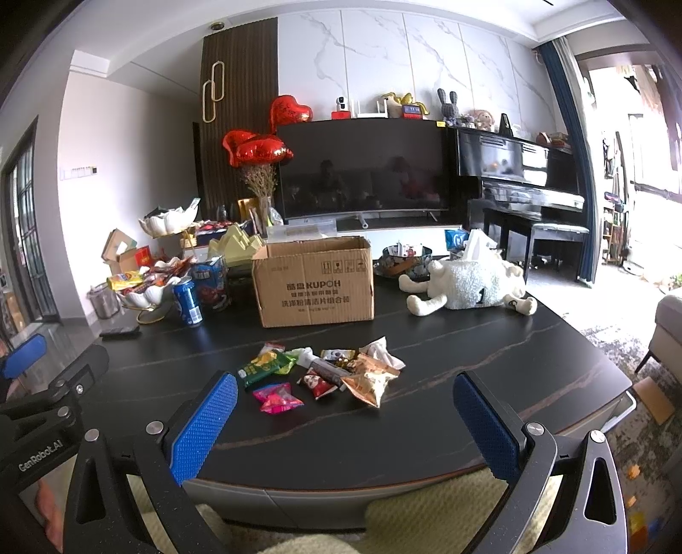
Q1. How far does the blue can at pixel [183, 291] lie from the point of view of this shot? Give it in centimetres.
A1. 51.7 cm.

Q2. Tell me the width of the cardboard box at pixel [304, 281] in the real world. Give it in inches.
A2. 9.0 in.

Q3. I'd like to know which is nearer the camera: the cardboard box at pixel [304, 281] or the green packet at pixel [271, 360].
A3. The green packet.

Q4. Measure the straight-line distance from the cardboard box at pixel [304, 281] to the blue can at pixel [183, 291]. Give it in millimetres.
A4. 292 mm.

